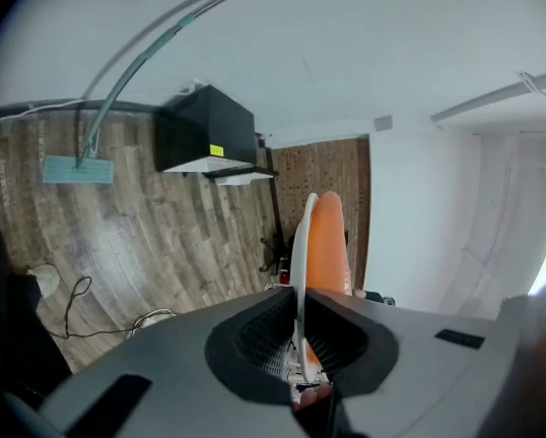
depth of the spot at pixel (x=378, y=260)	1.90 m.
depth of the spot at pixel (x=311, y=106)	1.02 m.
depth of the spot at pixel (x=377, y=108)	0.99 m.
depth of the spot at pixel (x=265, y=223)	2.14 m.
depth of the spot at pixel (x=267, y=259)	2.16 m.
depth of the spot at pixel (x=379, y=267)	1.93 m.
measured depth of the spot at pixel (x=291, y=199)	2.23 m.
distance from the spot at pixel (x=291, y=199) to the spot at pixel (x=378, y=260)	1.59 m.
